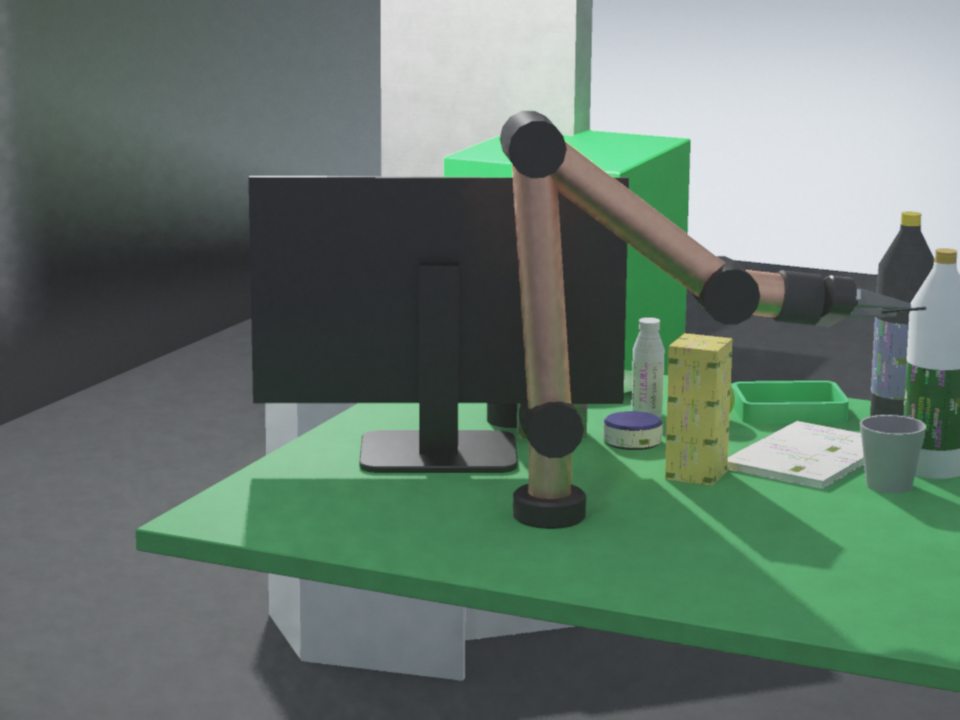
[request] Estimate depth: pixel 339,408. [meters] Number only.
[reply] 4.52
[request] How far does the cup at pixel 891,452 lie from the point of view of this shot in meters? Number only.
[reply] 3.10
[request] Work out how far pixel 832,321 is from the camera's viewpoint. [meters] Number only.
[reply] 2.99
[request] How far does the tray at pixel 790,402 sit from the bottle at pixel 936,368 in meters? Number only.
[reply] 0.41
[request] Which of the bottle at pixel 936,368 or pixel 865,604 is the shorter distance from the camera?
[reply] pixel 865,604
[request] What's the z-distance of the tray at pixel 790,402 from the camera in meters? Number only.
[reply] 3.53
[request] Depth-wise, which is further back, pixel 490,590 or pixel 321,365?
[reply] pixel 321,365
